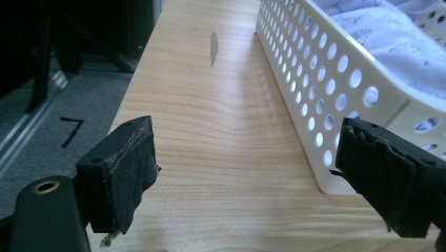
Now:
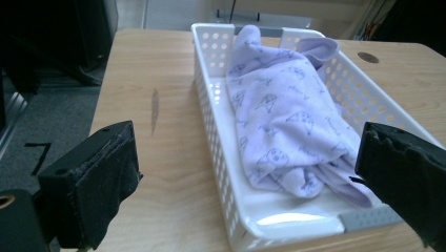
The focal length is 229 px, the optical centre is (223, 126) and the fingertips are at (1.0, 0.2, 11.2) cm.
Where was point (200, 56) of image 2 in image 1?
out of view
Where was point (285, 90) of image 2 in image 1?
[384, 23]
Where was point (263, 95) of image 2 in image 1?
[350, 32]
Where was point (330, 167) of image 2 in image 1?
out of view
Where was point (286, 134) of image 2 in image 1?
[390, 66]
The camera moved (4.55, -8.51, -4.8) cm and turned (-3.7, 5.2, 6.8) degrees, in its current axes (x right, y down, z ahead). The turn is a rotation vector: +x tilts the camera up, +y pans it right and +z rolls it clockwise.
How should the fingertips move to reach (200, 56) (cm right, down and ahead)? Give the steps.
Match in image 1: out of view, so can't triangulate
Depth by eye ~ 26.3 cm
Right of the camera = (x - centre x) * depth / focal length = (200 - 223) * 26.3 / 229 = -2.6 cm
Down from the camera = (y - centre y) * depth / focal length = (56 - 126) * 26.3 / 229 = -8.0 cm
Offset = (right, down, depth) - fingertips = (-2.6, -8.0, 26.3) - (1.0, 0.2, 11.2) = (-3.6, -8.2, 15.1) cm
If I closed now, would that point be between the fingertips? no
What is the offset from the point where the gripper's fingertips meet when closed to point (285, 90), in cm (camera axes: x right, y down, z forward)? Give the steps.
Match in image 1: (384, 23)
Lens distortion: small
Corrected for the turn = (384, 23) rotated by (3.7, -5.2, -6.8) degrees = (346, -6)
Shift in y = -6 - 90 = -96 px
Pixels from centre = -6 - 126 = -132 px
Depth = (focal length * move down - pixels from centre * move ahead) / shift = (229 * (-8.51) - (-132) * (-4.8)) / (-96) = (-1948.79 - 633.6) / (-96) = -2582.39 / (-96) = 26.9 cm
Right of the camera = (x - centre x) * depth / focal length = (285 - 223) * 26.9 / 229 = 7.3 cm
Down from the camera = (y - centre y) * depth / focal length = (90 - 126) * 26.9 / 229 = -4.2 cm
Offset = (right, down, depth) - fingertips = (7.3, -4.2, 26.9) - (1.0, 0.2, 11.2) = (6.3, -4.4, 15.7) cm
If I closed now, would that point be between the fingertips? no
